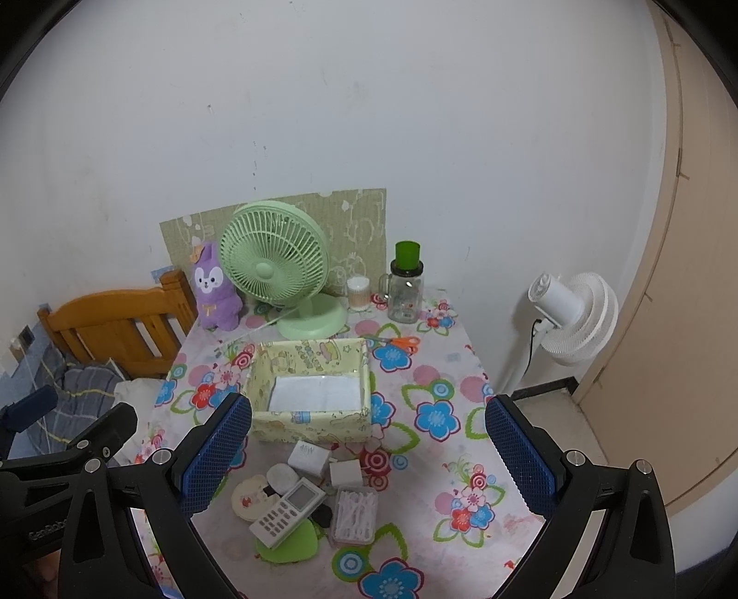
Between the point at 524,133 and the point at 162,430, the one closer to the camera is the point at 162,430.
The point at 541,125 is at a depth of 19.7 inches.
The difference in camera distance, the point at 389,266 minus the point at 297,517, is 16.7 inches.
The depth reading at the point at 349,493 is 13.9 inches.
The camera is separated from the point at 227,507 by 12.9 inches.
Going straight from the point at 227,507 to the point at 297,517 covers 5.0 inches.
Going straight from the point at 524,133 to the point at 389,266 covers 20.2 inches.
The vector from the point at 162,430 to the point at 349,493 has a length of 15.5 inches.
